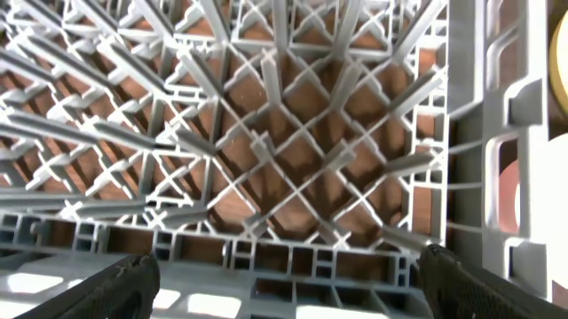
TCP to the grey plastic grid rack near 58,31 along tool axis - 23 centimetres
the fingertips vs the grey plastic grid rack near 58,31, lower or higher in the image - Lower
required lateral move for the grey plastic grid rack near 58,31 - Left
